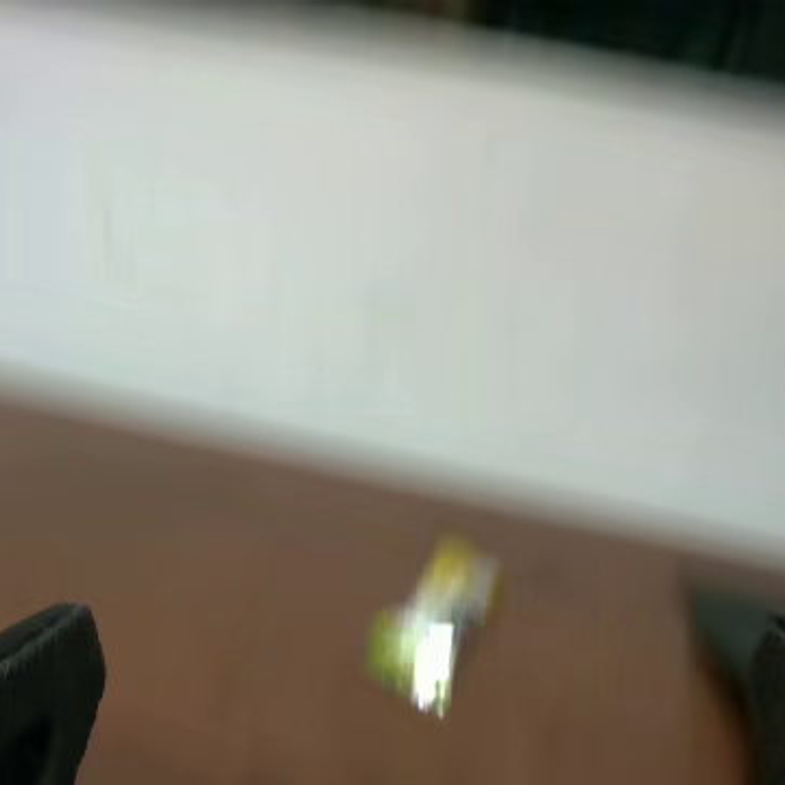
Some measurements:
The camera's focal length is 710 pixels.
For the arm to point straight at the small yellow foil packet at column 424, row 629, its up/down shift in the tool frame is 25.8 centimetres down.
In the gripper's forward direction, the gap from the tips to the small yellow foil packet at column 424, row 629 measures 26.5 centimetres.
